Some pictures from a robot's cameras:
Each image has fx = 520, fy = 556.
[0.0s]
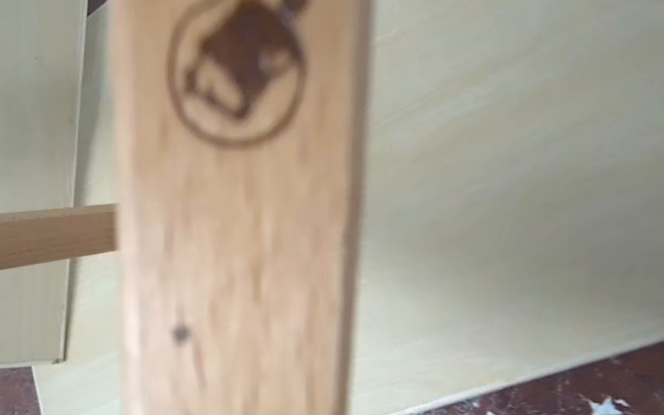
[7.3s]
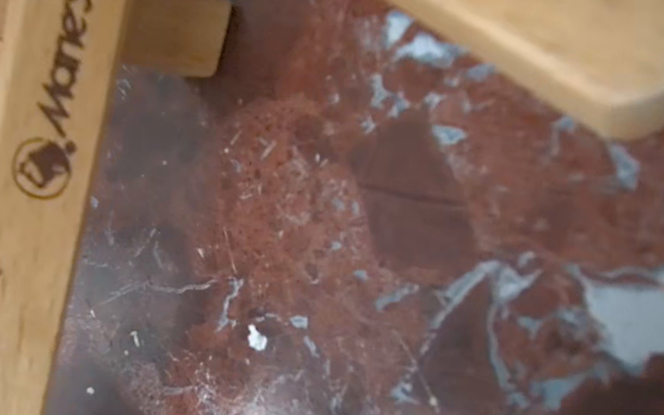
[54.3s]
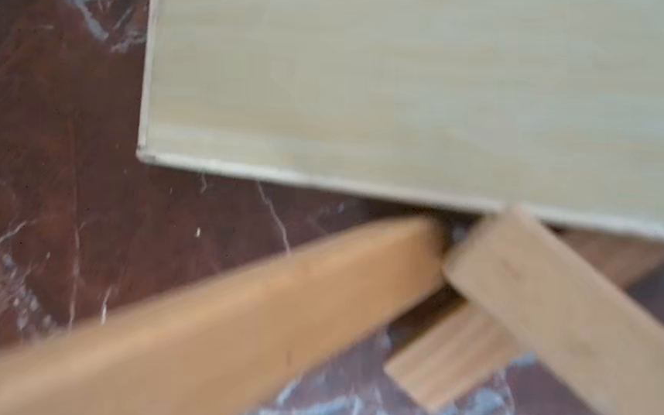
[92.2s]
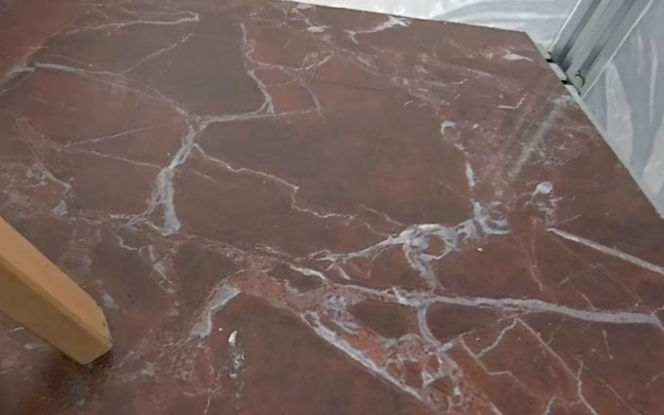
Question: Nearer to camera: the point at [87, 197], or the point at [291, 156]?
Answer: The point at [87, 197]

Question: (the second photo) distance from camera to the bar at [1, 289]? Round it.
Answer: 9 cm

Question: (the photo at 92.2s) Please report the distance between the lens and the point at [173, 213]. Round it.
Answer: 23 cm

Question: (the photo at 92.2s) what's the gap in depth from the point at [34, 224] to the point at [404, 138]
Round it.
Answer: 12 cm

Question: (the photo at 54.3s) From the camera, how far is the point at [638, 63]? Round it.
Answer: 13 cm

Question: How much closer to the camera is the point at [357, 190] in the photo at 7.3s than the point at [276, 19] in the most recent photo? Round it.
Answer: 26 cm

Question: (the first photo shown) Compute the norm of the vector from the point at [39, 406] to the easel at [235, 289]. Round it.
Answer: 45 cm

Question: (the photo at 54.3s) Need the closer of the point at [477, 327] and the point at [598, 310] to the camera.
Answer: The point at [598, 310]

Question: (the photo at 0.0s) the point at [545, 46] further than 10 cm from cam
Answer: Yes

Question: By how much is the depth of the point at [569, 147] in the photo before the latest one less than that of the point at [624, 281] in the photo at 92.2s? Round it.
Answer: 15 cm

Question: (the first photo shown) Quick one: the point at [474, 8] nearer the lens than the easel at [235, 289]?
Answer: No

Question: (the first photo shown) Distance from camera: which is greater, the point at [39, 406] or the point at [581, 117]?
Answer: The point at [39, 406]

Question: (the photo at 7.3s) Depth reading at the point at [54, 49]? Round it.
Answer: 9 cm

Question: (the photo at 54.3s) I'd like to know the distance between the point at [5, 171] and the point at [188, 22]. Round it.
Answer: 8 cm

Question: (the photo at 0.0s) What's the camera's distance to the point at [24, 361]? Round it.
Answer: 36 cm

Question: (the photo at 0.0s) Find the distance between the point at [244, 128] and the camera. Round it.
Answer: 5 cm

